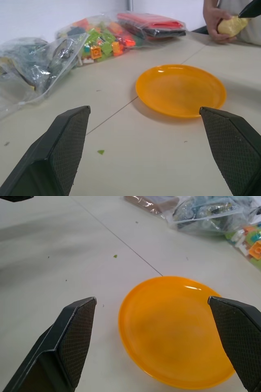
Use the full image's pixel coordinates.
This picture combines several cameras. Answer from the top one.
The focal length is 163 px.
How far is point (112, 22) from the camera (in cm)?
64.7
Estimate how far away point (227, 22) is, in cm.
54.1
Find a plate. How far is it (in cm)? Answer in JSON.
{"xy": [181, 90], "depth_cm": 37.9}
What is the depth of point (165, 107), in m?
0.33
